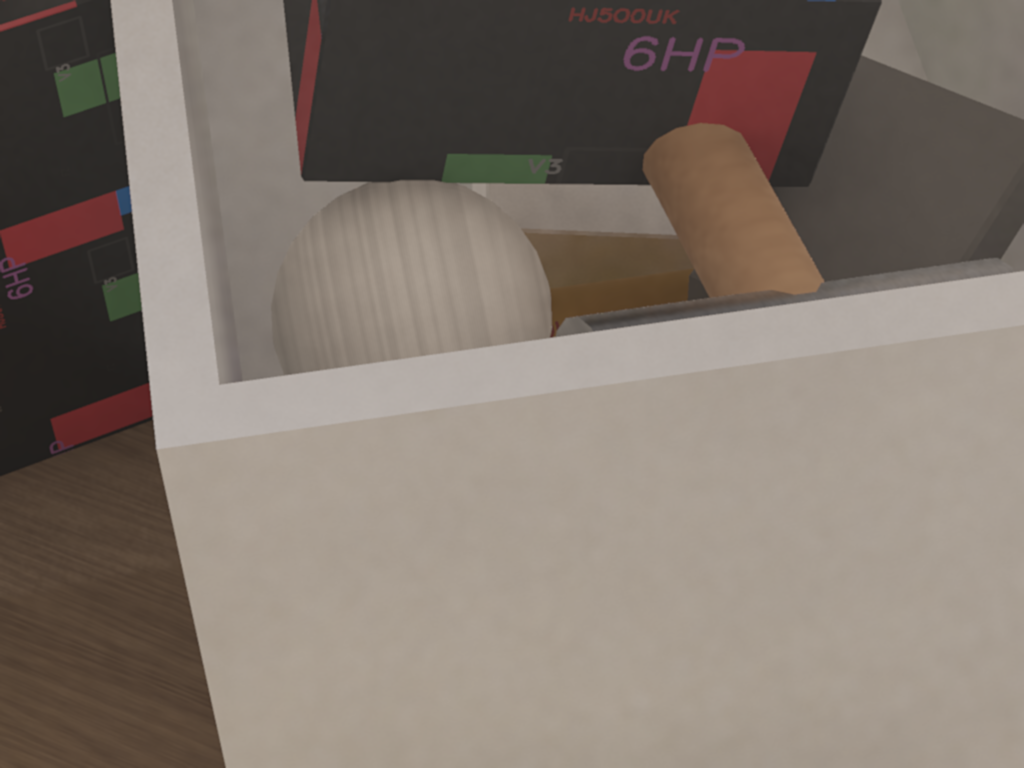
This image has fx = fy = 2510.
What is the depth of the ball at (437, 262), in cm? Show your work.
Real size ≈ 6.1 cm
Edge pixels: (275, 286), (534, 249)
Apparent size = sqrt((534 - 275)^2 + (286 - 249)^2) = 262 px
Distance = focal length * real size / apparent size = 2510 * 6.1 / 262 = 58.4 cm
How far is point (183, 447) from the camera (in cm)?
47.2
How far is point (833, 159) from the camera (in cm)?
63.0
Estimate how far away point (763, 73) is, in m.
0.575
